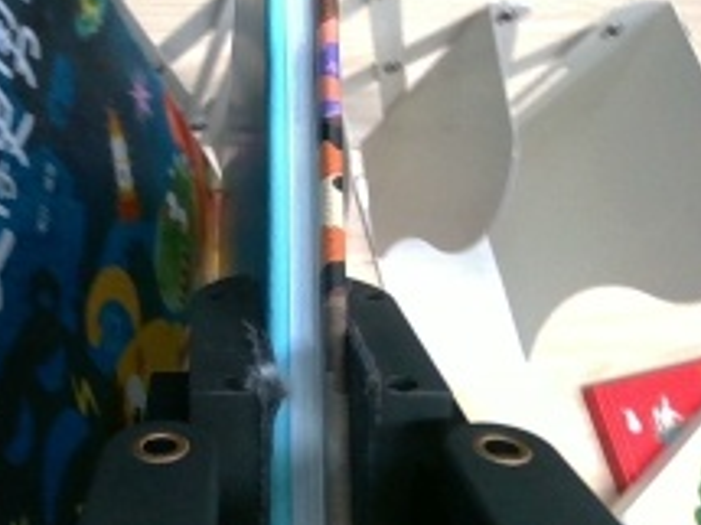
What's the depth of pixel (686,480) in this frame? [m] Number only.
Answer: 0.452
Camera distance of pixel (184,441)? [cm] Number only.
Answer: 7.1
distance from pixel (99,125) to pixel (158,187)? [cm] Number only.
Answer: 4.9
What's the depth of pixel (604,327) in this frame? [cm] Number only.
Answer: 50.3
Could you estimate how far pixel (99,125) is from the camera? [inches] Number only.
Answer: 8.8
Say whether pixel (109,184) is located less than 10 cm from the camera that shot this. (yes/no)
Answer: no
